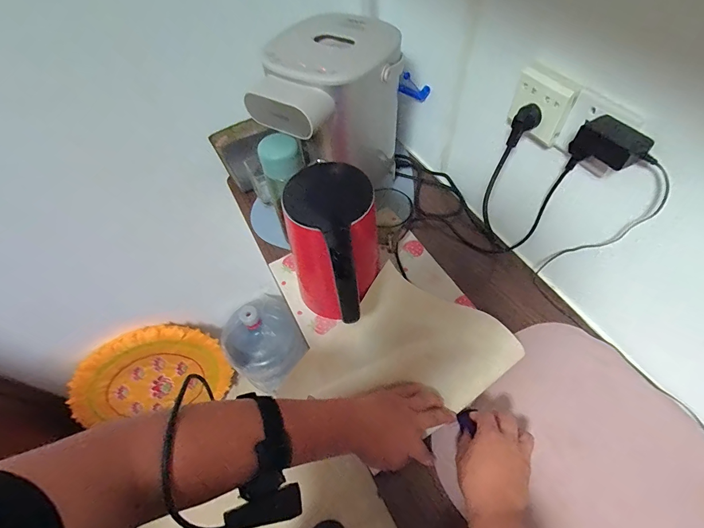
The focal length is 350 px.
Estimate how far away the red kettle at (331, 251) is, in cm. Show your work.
Edges: (329, 161), (344, 323)
True size ≈ 25.9 cm
Apparent size = √((344 - 329)² + (323 - 161)²) = 163 px
Distance = focal length · true size / apparent size = 350 · 25.9 / 163 = 55.6 cm
